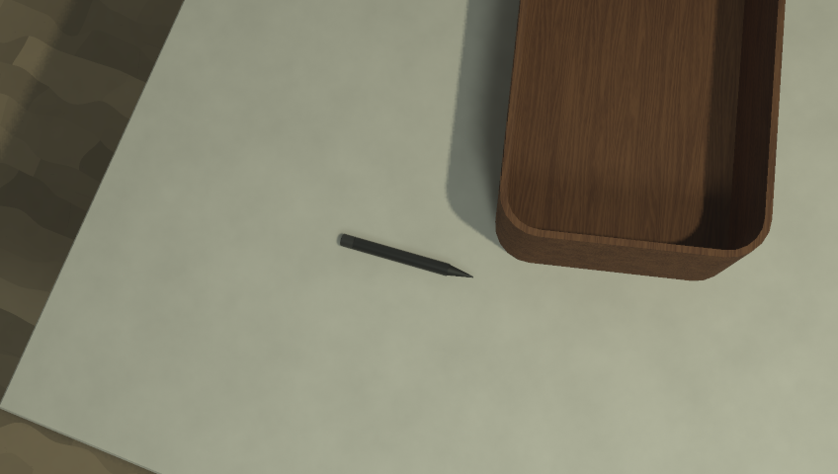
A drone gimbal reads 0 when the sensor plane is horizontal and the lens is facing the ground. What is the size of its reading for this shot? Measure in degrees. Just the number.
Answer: 11
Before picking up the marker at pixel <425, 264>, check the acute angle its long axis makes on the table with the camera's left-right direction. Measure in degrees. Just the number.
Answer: 17
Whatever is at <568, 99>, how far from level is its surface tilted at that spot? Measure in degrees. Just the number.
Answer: 0
